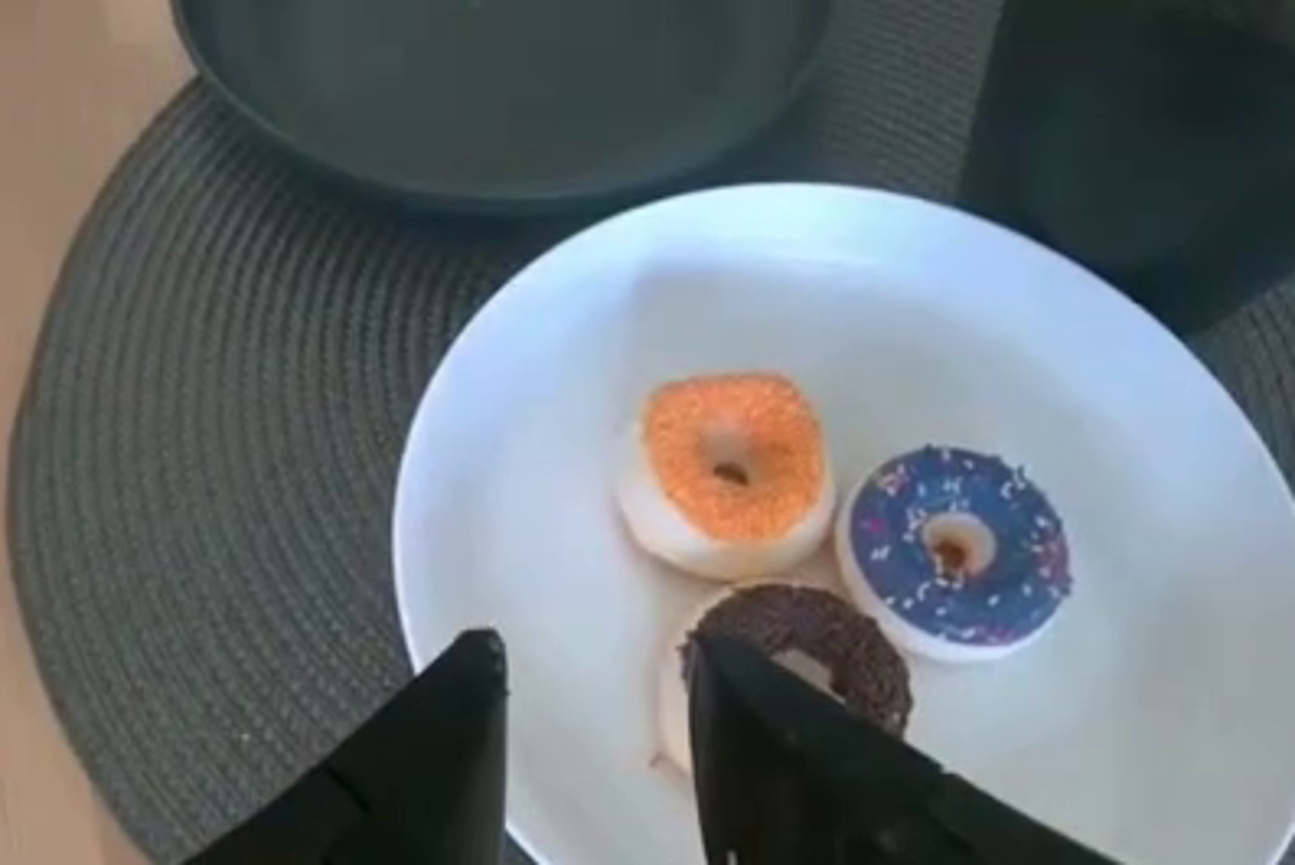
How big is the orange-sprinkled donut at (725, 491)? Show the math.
Real size ~ 4.6 cm
Opposite edges: (617, 487), (828, 468)
Size in the image = sqrt((828 - 617)**2 + (487 - 468)**2) = 212 px
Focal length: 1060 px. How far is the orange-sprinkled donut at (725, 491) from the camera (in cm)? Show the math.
Distance = focal length * real size / size in the image = 1060 * 4.6 / 212 = 23.0 cm
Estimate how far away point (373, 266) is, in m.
0.291
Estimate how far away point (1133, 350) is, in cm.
25.2
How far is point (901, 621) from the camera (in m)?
0.221
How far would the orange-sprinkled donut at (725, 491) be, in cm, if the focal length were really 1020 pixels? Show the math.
Distance = focal length * real size / size in the image = 1020 * 4.6 / 212 = 22.1 cm
